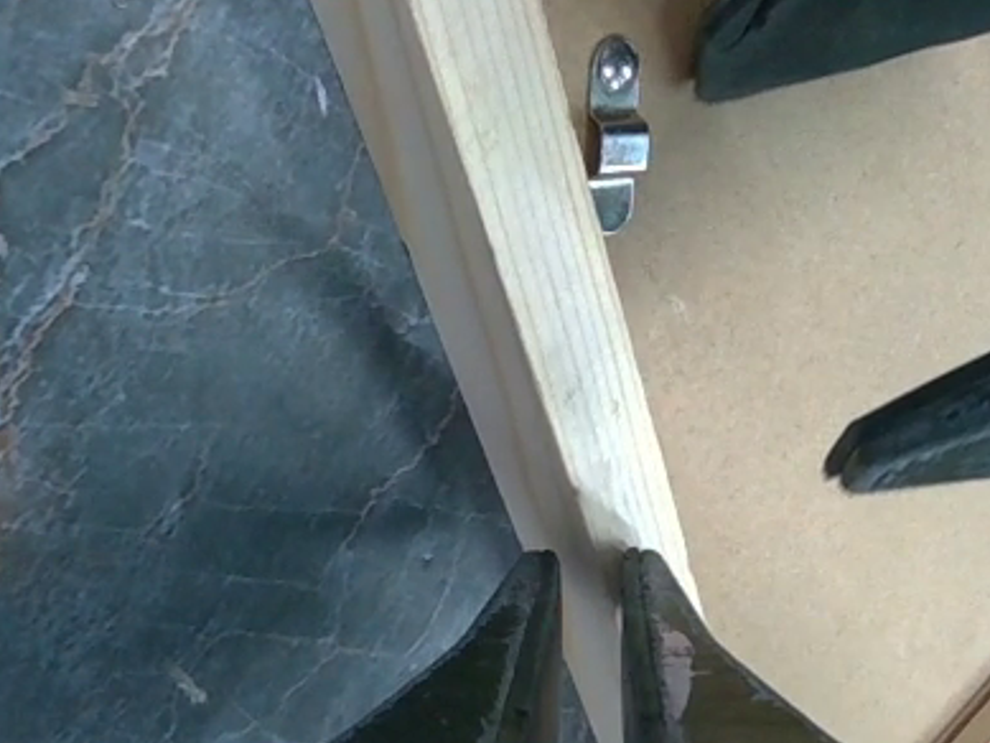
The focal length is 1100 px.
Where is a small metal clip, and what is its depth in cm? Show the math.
Pixel: (617, 64)
Edge pixels: (619, 36), (619, 230)
Size in the image = 230 − 36 = 194 px
Physical size ≈ 2.4 cm
Distance = focal length × physical size / size in the image = 1100 × 2.4 / 194 = 13.6 cm
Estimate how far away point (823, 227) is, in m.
0.172
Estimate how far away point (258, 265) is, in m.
0.121
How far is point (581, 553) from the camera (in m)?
0.144
